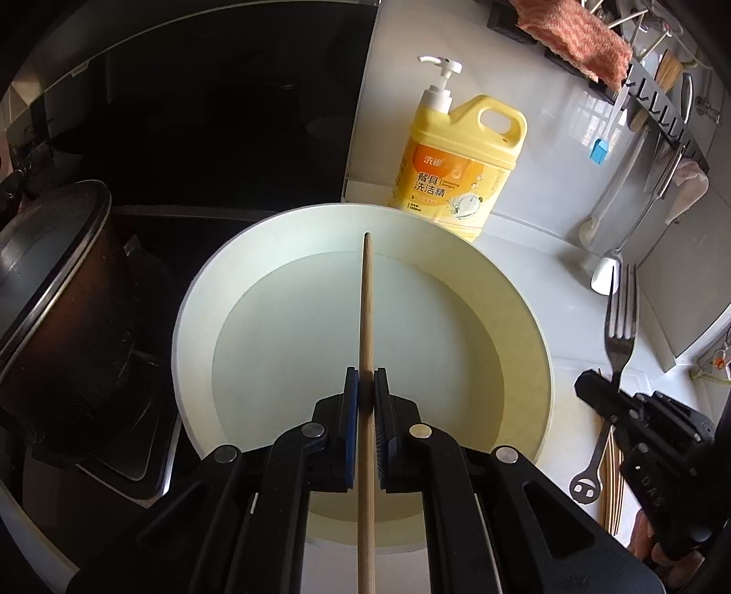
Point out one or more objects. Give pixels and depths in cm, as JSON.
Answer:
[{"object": "single wooden chopstick", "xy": [367, 320], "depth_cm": 14.7}]

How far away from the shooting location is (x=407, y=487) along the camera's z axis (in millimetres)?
65

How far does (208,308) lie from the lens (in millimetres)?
193

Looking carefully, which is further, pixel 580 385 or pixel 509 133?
pixel 509 133

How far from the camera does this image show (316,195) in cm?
33.4

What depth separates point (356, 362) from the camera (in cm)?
22.6

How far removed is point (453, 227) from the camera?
0.353 meters

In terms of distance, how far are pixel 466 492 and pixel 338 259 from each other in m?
0.262

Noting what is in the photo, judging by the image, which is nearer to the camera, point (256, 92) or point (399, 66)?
point (256, 92)

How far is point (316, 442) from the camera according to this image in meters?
0.071

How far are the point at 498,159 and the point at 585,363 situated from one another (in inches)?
11.34

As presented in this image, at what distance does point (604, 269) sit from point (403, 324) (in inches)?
17.51

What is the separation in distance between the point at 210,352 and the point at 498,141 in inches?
14.37

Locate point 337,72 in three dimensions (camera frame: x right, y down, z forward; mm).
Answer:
(-28, -239, 212)

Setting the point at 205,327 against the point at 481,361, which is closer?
the point at 205,327

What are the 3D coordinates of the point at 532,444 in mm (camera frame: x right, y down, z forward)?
(117, 97, 154)

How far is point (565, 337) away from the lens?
0.322 meters

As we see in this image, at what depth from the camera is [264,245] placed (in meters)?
0.241
